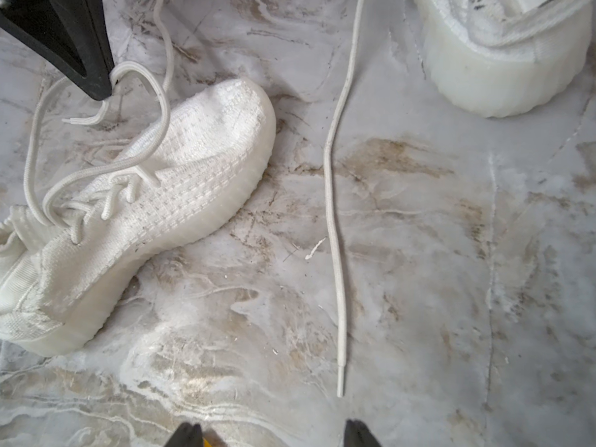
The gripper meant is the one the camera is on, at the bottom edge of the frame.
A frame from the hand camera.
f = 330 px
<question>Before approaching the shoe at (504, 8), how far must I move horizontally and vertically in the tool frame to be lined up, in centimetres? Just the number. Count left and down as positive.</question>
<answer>-10.5, -11.2</answer>
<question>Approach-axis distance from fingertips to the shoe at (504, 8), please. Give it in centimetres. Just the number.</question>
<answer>12.0</answer>
